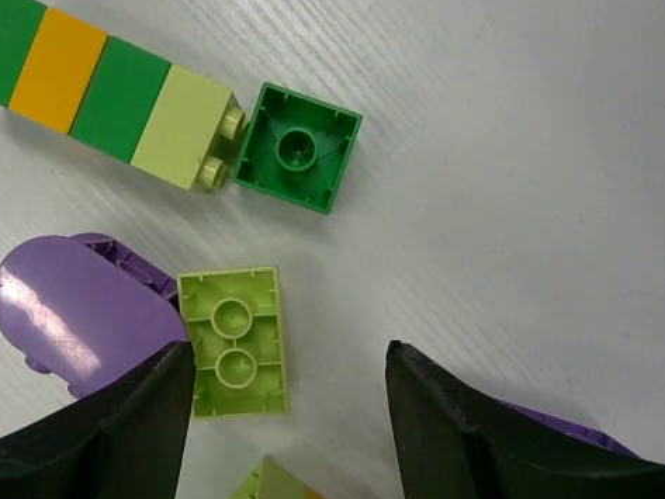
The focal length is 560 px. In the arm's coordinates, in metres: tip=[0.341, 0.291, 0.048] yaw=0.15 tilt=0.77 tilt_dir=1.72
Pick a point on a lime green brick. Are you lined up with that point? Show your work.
Lime green brick: at (190, 138)
Where the gripper would land if lowered vertically: (289, 335)
Offset right in the picture ≈ -0.027 m
Offset up in the picture ≈ 0.060 m
Picture right, in the arm's axes = (cos(yaw), sin(yaw)) = (cos(0.15), sin(0.15)) = (0.989, 0.149)
Picture up, in the arm's axes = (-sin(yaw), cos(yaw)) = (-0.149, 0.989)
Move = offset right × picture right + offset up × picture up = -0.027 × (0.989, 0.149) + 0.060 × (-0.149, 0.989) = (-0.036, 0.055) m
Target = tip + move = (0.341, 0.291) + (-0.036, 0.055) = (0.305, 0.346) m
Length of the move = √((-0.036)² + 0.055²) = 0.066 m
Lined up (within 0.02 m)? 0.066 ≥ 0.02, so no
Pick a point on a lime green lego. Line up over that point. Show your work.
Lime green lego: at (228, 307)
Where the gripper would land if lowered vertically: (289, 335)
Offset right in the picture ≈ -0.019 m
Offset up in the picture ≈ 0.009 m
Picture right, in the arm's axes = (cos(yaw), sin(yaw)) = (cos(0.15), sin(0.15)) = (0.989, 0.149)
Picture up, in the arm's axes = (-sin(yaw), cos(yaw)) = (-0.149, 0.989)
Move = offset right × picture right + offset up × picture up = -0.019 × (0.989, 0.149) + 0.009 × (-0.149, 0.989) = (-0.020, 0.006) m
Target = tip + move = (0.341, 0.291) + (-0.020, 0.006) = (0.321, 0.297) m
Length of the move = √((-0.020)² + 0.006²) = 0.021 m
Already lined up (within 0.02 m)? 0.021 ≥ 0.02, so no
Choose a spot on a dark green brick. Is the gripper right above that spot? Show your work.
Dark green brick: at (3, 26)
Where the gripper would land if lowered vertically: (289, 335)
Offset right in the picture ≈ -0.080 m
Offset up in the picture ≈ 0.092 m
Picture right, in the arm's axes = (cos(yaw), sin(yaw)) = (cos(0.15), sin(0.15)) = (0.989, 0.149)
Picture up, in the arm's axes = (-sin(yaw), cos(yaw)) = (-0.149, 0.989)
Move = offset right × picture right + offset up × picture up = -0.080 × (0.989, 0.149) + 0.092 × (-0.149, 0.989) = (-0.093, 0.079) m
Target = tip + move = (0.341, 0.291) + (-0.093, 0.079) = (0.248, 0.370) m
Length of the move = √((-0.093)² + 0.079²) = 0.122 m
Lined up (within 0.02 m)? 0.122 ≥ 0.02, so no
